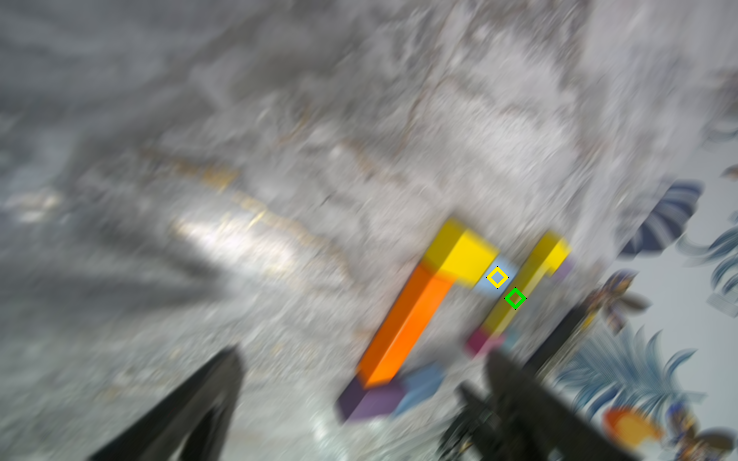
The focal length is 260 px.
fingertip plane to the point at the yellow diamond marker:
10.7 centimetres
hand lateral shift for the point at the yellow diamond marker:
11.1 centimetres right
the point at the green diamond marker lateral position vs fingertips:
16.3 centimetres right
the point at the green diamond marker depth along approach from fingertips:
14.8 centimetres
